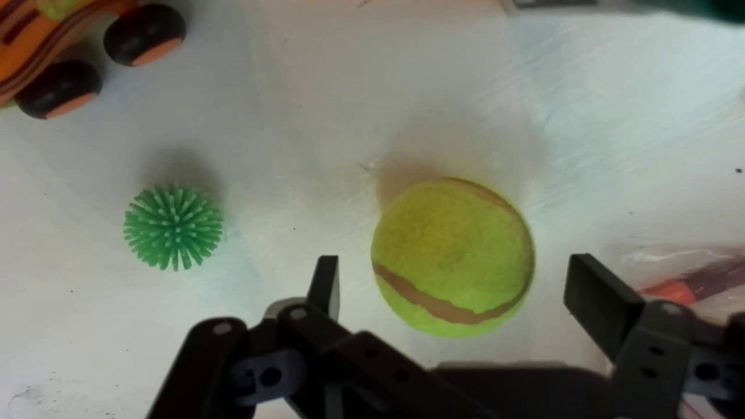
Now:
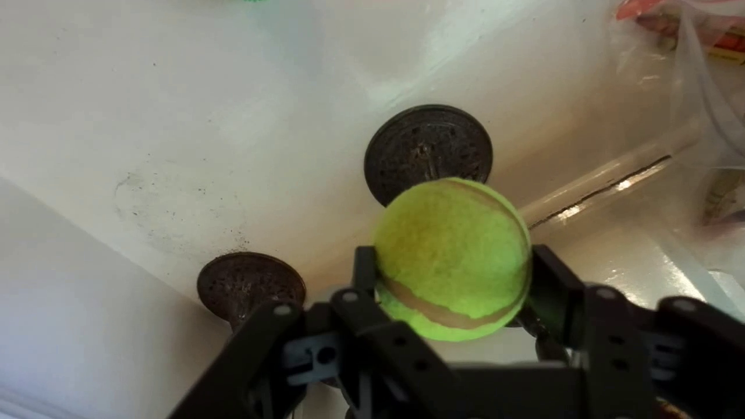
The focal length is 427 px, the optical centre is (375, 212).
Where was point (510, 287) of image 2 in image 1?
moved
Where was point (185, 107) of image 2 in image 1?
[101, 335]
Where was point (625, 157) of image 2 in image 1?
out of view
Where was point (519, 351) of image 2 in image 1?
out of view
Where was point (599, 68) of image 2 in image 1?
[586, 364]
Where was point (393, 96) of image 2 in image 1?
hidden
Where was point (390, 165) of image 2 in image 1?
out of view
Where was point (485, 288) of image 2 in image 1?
moved
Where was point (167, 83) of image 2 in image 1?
[84, 311]
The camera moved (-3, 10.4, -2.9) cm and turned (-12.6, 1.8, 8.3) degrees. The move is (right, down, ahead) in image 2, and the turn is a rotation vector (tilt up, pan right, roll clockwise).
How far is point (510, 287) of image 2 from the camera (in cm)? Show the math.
Same point in image 1: it moved, so can't triangulate
Depth ~ 14.1 cm
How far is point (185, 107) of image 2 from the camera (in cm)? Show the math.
Same point in image 1: (101, 335)
Lens distortion: small
Without the rotation = (101, 335) rotated by (12.6, -1.8, -8.3) degrees = (109, 277)
Parallax in y = 277 - 107 = 170 px
Pixels from centre = 277 - 212 = 65 px
Depth = (focal length * move down - pixels from centre * move ahead) / parallax = (427 * 10.4 - 65 * (-2.9)) / 170 = (4440.8 - (-188.5)) / 170 = 4629.3 / 170 = 27.2 cm
